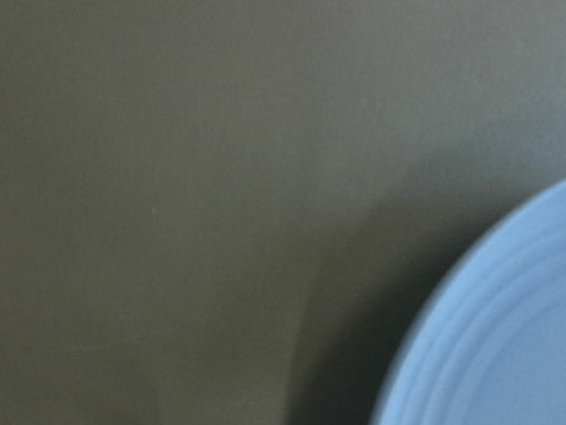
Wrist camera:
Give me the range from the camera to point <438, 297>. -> It's 15.9 cm away.
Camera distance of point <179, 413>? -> 16.5 cm from the camera.
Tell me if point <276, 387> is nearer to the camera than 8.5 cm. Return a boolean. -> false
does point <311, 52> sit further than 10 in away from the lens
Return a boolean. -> false
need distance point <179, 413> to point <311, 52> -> The distance is about 11.3 cm.
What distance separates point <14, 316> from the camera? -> That's 15.5 cm.
